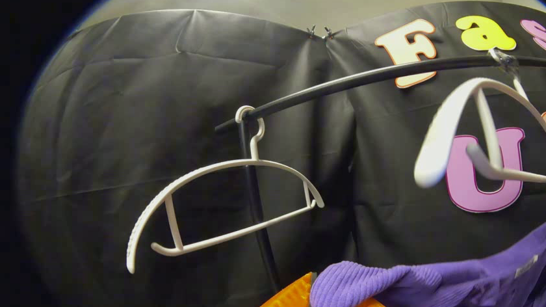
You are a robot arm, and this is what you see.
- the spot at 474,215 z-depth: 0.360m
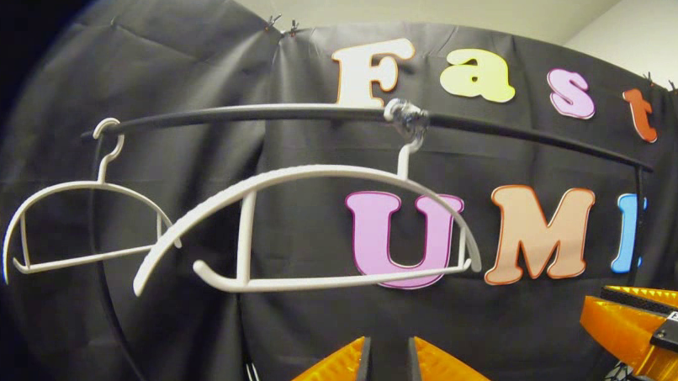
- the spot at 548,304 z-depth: 0.410m
